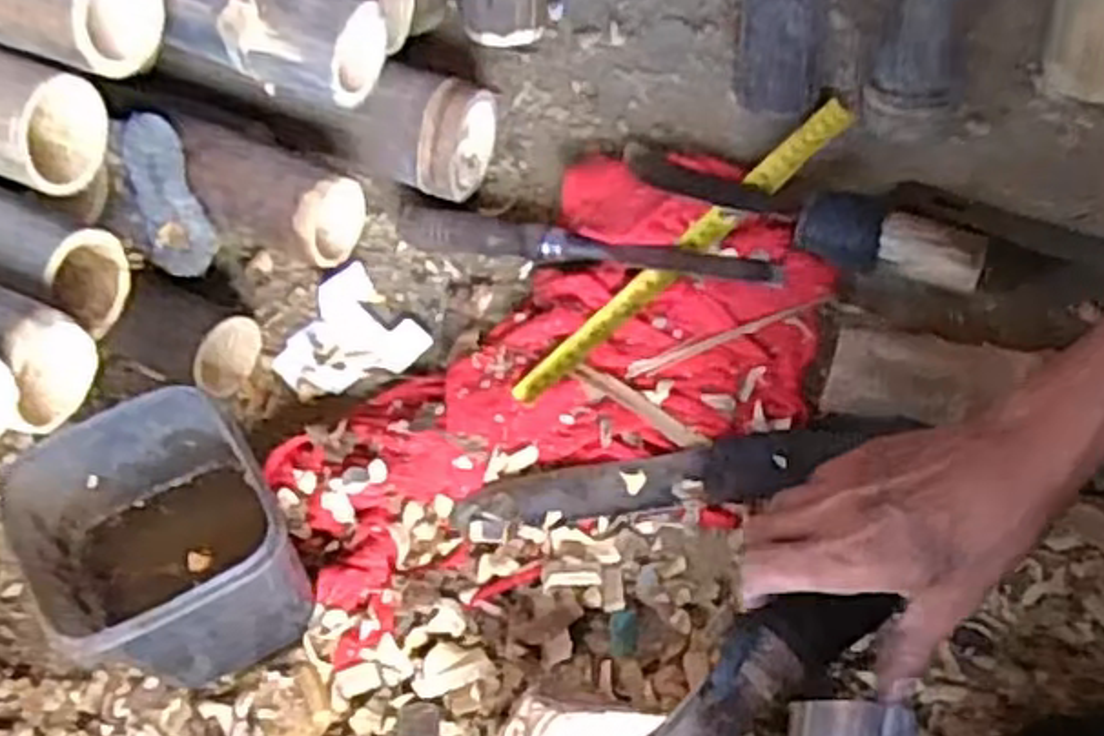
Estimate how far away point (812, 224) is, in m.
0.675
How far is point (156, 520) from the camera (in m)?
0.516
